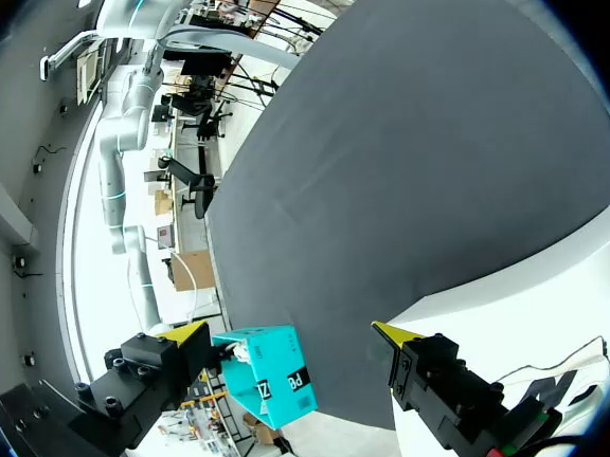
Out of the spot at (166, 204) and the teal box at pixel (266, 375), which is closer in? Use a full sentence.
Comparing the spot at (166, 204) with the teal box at pixel (266, 375), the nearer to the camera is the teal box at pixel (266, 375).

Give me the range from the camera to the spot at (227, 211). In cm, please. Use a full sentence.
The spot at (227, 211) appears at a camera distance of 95 cm.

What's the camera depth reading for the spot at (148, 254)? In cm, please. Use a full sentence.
From the viewpoint of this photo, the spot at (148, 254) is 271 cm away.

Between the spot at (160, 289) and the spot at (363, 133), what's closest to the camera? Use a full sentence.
Between the spot at (160, 289) and the spot at (363, 133), the one closer to the camera is the spot at (363, 133).

